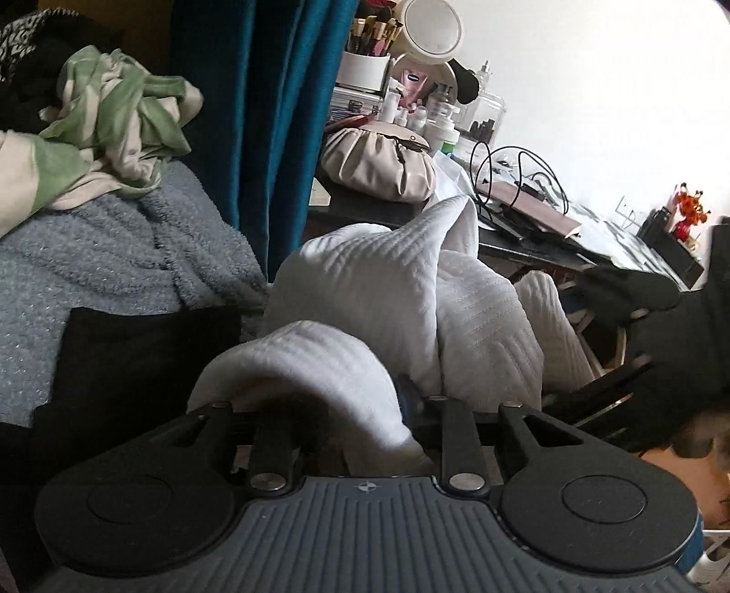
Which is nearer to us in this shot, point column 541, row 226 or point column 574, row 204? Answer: point column 541, row 226
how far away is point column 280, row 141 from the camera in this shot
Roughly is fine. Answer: approximately 34 centimeters
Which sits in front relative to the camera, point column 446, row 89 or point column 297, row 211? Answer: point column 297, row 211
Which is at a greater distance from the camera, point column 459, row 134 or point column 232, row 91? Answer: point column 459, row 134
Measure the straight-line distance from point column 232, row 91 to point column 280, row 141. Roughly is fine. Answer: approximately 9 centimeters
